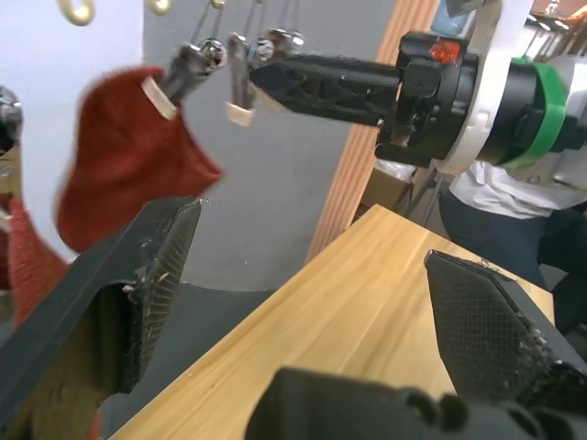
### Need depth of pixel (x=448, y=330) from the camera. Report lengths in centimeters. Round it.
9 centimeters

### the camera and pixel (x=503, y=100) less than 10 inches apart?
yes

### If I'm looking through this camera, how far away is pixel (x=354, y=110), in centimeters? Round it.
16 centimeters

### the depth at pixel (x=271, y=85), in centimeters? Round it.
16 centimeters

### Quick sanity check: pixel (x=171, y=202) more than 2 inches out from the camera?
yes

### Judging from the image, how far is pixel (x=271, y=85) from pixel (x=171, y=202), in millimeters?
96 millimeters

